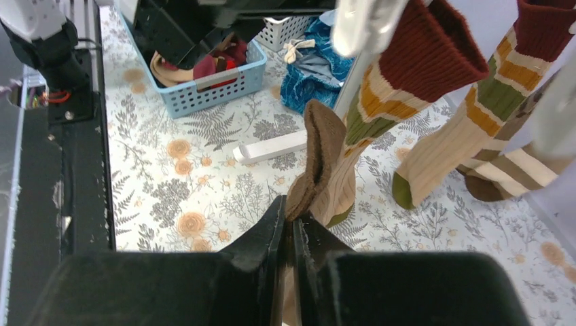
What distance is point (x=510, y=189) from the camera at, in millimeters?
472
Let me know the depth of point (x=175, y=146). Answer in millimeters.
528
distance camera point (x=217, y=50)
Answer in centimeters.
57.7
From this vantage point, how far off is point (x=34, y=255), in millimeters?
406
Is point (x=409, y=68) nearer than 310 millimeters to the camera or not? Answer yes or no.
yes
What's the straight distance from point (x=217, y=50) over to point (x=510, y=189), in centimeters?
57.7
